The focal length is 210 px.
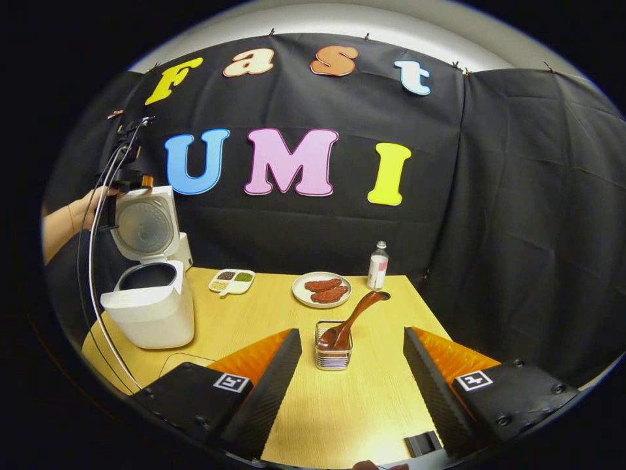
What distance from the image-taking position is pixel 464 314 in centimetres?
72.7

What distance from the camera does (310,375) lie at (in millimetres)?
339

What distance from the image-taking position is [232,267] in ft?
2.955

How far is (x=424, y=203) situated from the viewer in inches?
32.71

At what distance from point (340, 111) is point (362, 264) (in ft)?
2.477

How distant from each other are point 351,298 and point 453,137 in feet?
3.158

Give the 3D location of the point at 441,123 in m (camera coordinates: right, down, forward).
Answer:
(0.581, -0.627, 0.722)

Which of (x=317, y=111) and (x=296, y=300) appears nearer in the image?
(x=296, y=300)

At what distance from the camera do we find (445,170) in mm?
787

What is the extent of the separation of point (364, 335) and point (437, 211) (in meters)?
0.726

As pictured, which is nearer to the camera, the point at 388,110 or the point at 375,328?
the point at 375,328

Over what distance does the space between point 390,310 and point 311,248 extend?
1.453ft

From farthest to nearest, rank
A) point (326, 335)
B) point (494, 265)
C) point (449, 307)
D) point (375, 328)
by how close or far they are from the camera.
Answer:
point (449, 307) > point (494, 265) > point (375, 328) > point (326, 335)

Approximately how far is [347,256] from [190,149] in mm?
882

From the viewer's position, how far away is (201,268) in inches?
31.67

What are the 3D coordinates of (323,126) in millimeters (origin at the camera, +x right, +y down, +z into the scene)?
(23, -481, 722)

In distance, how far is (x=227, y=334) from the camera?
452 mm

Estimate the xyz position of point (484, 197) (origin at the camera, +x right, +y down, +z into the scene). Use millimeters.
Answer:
(735, -198, 668)

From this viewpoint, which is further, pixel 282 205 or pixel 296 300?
pixel 282 205

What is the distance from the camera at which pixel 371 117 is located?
2.339 ft

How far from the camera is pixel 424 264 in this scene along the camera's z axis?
92.1cm

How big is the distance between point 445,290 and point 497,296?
0.947ft

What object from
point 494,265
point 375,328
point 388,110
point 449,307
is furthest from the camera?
point 449,307
